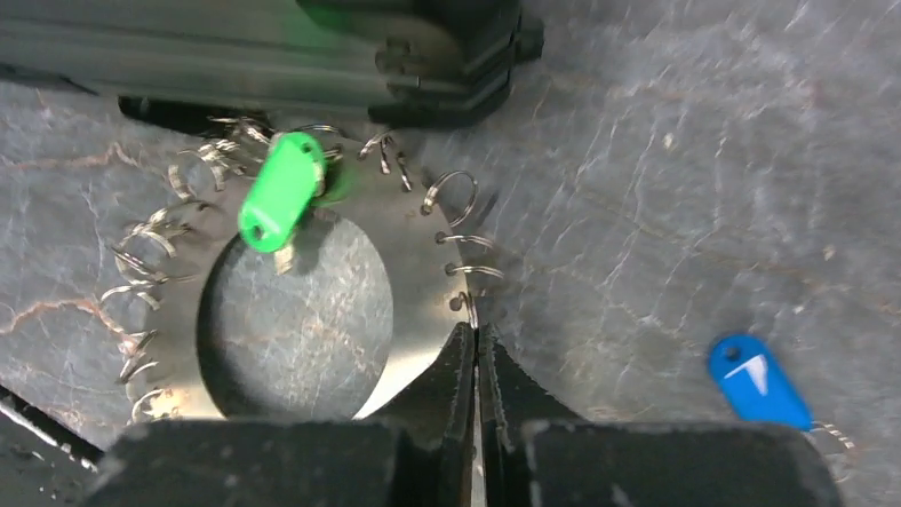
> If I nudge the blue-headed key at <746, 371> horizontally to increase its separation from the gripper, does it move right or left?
right
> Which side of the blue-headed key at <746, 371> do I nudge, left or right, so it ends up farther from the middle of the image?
left
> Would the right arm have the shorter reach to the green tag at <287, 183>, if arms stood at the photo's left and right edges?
no
